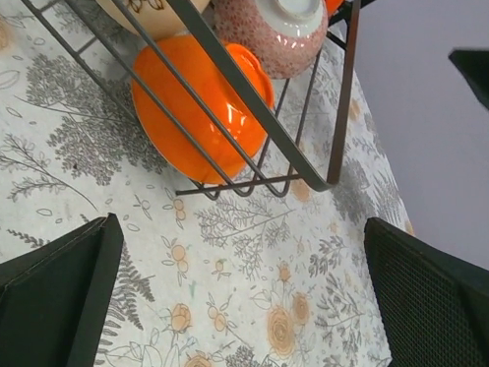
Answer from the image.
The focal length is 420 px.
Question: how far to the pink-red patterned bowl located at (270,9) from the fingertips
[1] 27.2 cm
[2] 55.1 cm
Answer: [1]

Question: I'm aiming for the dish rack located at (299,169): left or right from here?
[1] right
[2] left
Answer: [1]

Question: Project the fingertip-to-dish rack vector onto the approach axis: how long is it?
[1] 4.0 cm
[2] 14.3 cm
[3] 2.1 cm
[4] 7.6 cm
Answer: [4]

